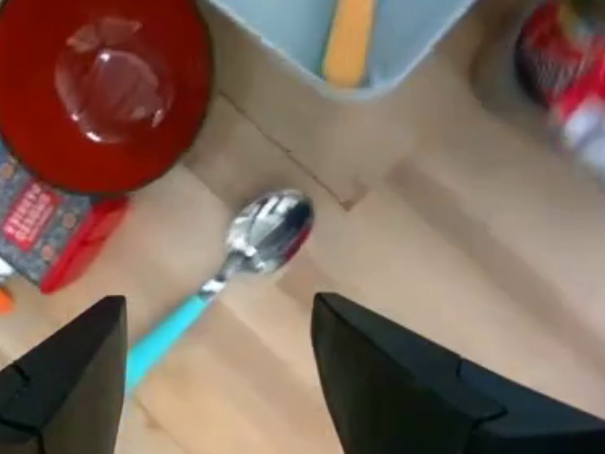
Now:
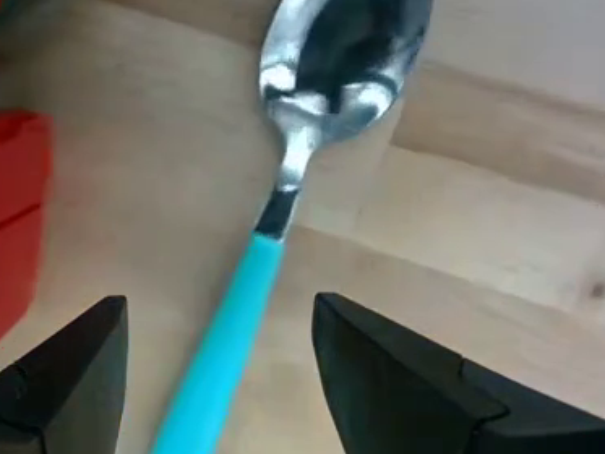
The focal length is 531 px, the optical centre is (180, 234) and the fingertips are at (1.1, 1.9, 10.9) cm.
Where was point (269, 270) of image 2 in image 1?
[195, 313]
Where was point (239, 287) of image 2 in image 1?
[178, 314]
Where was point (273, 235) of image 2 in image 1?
[204, 297]
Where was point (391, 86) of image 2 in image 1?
[272, 266]
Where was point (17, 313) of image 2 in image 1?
[77, 277]
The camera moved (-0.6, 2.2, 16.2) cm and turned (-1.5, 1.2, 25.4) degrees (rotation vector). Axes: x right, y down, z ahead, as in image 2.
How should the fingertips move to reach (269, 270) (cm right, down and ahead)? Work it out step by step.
Same point in image 1: (195, 313)
Lens distortion: small
Without the rotation = (195, 313) rotated by (1.5, -1.2, -25.4) degrees = (213, 288)
Disparity in x = 213 − 269 = -56 px
Pixels from centre = 213 − 180 = 33 px
Depth = (focal length × move right − pixels from centre × move ahead) / disparity = (531 × (-0.6) − 33 × 16.2) / (-56) = (-318.6 − 534.6) / (-56) = -853.2 / (-56) = 15.2 cm
Right of the camera = (x − centre x) × depth / focal length = (269 − 180) × 15.2 / 531 = 2.5 cm
Down from the camera = (y − centre y) × depth / focal length = (270 − 234) × 15.2 / 531 = 1.0 cm
Offset = (right, down, depth) − fingertips = (2.5, 1.0, 15.2) − (1.1, 1.9, 10.9) = (1.4, -0.9, 4.3) cm
Would the fingertips close on that exact spot? no
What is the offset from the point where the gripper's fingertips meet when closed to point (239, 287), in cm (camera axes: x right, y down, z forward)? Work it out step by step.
Same point in image 1: (178, 314)
Lens distortion: small
Without the rotation = (178, 314) rotated by (1.5, -1.2, -25.4) degrees = (199, 296)
Disparity in x = 199 − 239 = -40 px
Pixels from centre = 199 − 180 = 19 px
Depth = (focal length × move right − pixels from centre × move ahead) / disparity = (531 × (-0.6) − 19 × 16.2) / (-40) = (-318.6 − 307.8) / (-40) = -626.4 / (-40) = 15.7 cm
Right of the camera = (x − centre x) × depth / focal length = (239 − 180) × 15.7 / 531 = 1.7 cm
Down from the camera = (y − centre y) × depth / focal length = (287 − 234) × 15.7 / 531 = 1.6 cm
Offset = (right, down, depth) − fingertips = (1.7, 1.6, 15.7) − (1.1, 1.9, 10.9) = (0.6, -0.3, 4.8) cm
Would the fingertips close on that exact spot? no
